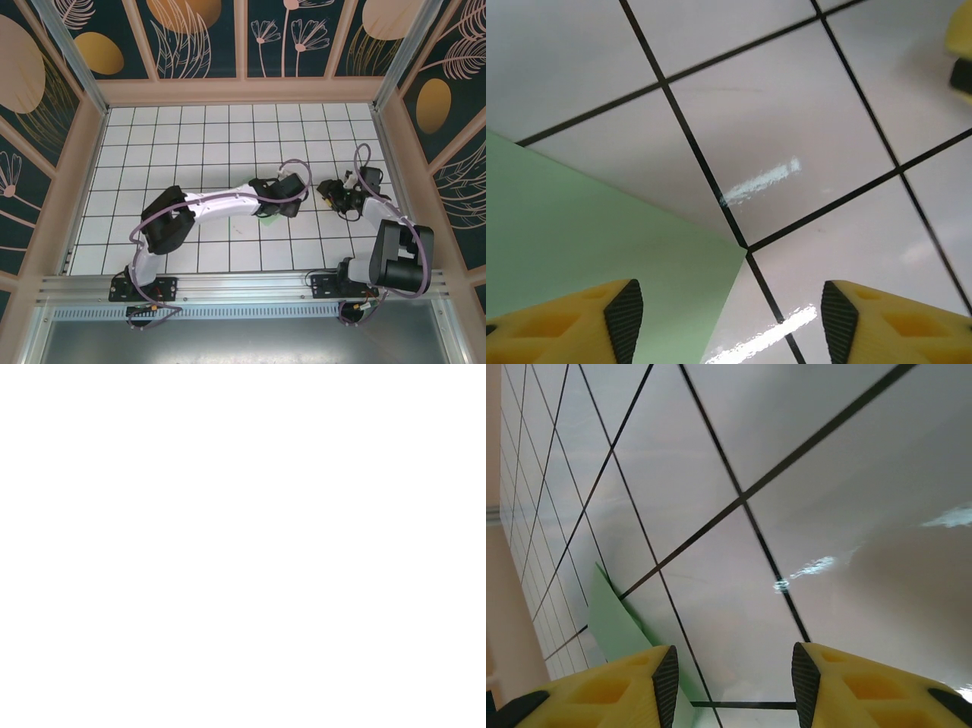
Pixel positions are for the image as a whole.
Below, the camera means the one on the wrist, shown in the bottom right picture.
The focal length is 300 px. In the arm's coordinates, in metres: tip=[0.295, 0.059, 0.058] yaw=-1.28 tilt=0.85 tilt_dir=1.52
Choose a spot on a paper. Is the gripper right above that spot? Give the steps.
Paper: pixel (612, 618)
Where the gripper would land: (817, 614)
Offset right in the image ≈ -0.229 m
Offset up in the image ≈ -0.075 m
Image right, in the arm's axes = (cos(yaw), sin(yaw)) = (cos(-1.28), sin(-1.28)) = (0.287, -0.958)
Image up, in the arm's axes = (-sin(yaw), cos(yaw)) = (0.958, 0.287)
Move = offset right × image right + offset up × image up = -0.229 × (0.287, -0.958) + (-0.075) × (0.958, 0.287) = (-0.138, 0.198) m
Goal = tip + move = (0.295, 0.059) + (-0.138, 0.198) = (0.157, 0.257) m
Distance to move = √((-0.138)² + 0.198²) = 0.241 m
Lined up (within 0.02 m)? 0.241 ≥ 0.02, so no
